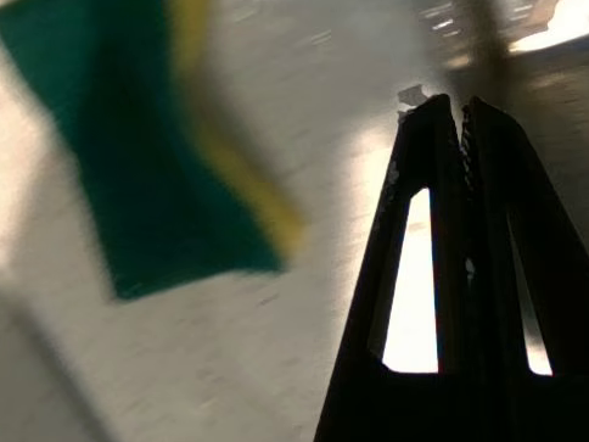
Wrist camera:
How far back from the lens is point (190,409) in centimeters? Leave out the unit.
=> 29.5
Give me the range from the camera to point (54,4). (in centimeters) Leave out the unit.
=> 22.2
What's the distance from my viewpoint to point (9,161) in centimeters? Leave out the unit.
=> 25.5
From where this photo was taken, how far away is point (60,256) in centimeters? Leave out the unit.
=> 26.9
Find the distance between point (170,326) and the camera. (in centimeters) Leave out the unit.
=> 27.7
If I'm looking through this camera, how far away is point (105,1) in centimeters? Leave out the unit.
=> 22.3
